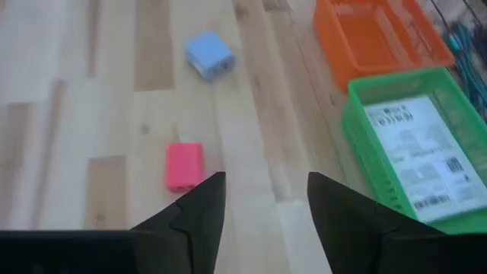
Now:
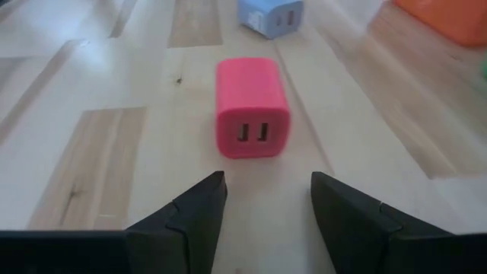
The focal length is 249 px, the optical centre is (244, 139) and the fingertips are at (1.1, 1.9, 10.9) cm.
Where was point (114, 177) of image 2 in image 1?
[116, 207]
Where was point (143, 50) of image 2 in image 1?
[116, 94]
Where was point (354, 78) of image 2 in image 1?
[260, 123]
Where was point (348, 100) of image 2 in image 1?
[250, 145]
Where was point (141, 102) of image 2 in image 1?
[121, 150]
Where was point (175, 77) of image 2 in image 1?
[142, 125]
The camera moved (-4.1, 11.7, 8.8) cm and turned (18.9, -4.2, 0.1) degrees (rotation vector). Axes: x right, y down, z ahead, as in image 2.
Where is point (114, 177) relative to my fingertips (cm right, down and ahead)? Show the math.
In image 1: (116, 207)
Lens distortion: small
Corrected for the turn = (116, 207) rotated by (-18.9, 4.2, -0.1) degrees = (120, 303)
Parallax in y = 303 - 177 = 126 px
Pixels from centre = 303 - 139 = 164 px
Depth = (focal length · move down - pixels from centre · move ahead) / parallax = (249 · 11.7 - 164 · 8.8) / 126 = (2913.3 - 1443.2) / 126 = 1470.1 / 126 = 11.7 cm
Right of the camera = (x - centre x) · depth / focal length = (114 - 244) · 11.7 / 249 = -6.1 cm
Down from the camera = (y - centre y) · depth / focal length = (177 - 139) · 11.7 / 249 = 1.8 cm
From the fingertips = (right, down, depth) - fingertips = (-6.1, 1.8, 11.7) - (1.1, 1.9, 10.9) = (-7.2, -0.1, 0.8) cm
If I closed now, would that point be between the fingertips? no
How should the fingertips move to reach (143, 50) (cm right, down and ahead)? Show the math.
In image 1: (116, 94)
Lens distortion: small
Corrected for the turn = (116, 94) rotated by (-18.9, 4.2, -0.1) degrees = (139, 177)
Parallax in y = 177 - 50 = 127 px
Pixels from centre = 177 - 139 = 38 px
Depth = (focal length · move down - pixels from centre · move ahead) / parallax = (249 · 11.7 - 38 · 8.8) / 127 = (2913.3 - 334.4) / 127 = 2578.9 / 127 = 20.3 cm
Right of the camera = (x - centre x) · depth / focal length = (143 - 244) · 20.3 / 249 = -8.2 cm
Down from the camera = (y - centre y) · depth / focal length = (50 - 139) · 20.3 / 249 = -7.3 cm
From the fingertips = (right, down, depth) - fingertips = (-8.2, -7.3, 20.3) - (1.1, 1.9, 10.9) = (-9.3, -9.2, 9.4) cm
If I closed now, would that point be between the fingertips? no
